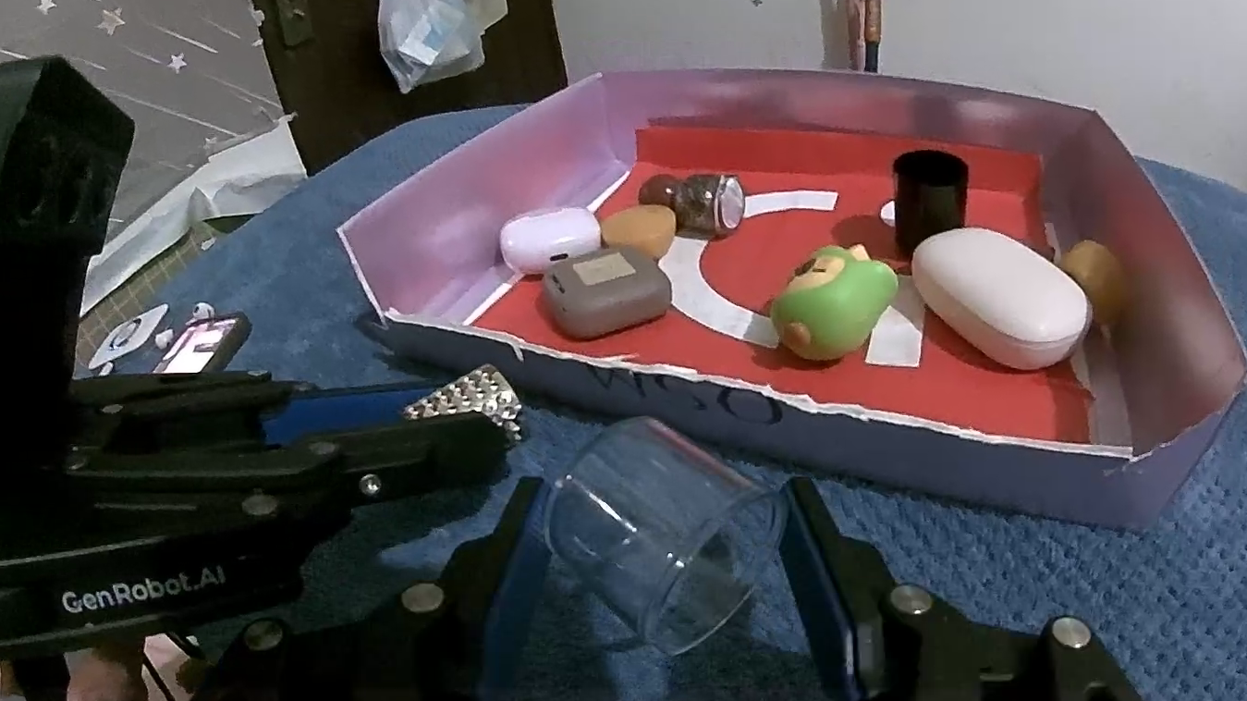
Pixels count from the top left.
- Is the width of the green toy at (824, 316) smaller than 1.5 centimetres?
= no
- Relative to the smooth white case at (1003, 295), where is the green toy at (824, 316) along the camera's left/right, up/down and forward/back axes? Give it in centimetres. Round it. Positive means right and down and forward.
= [-7, 1, 1]
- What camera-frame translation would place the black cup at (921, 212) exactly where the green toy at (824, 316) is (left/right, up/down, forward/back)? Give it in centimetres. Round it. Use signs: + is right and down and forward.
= [-6, 5, -4]
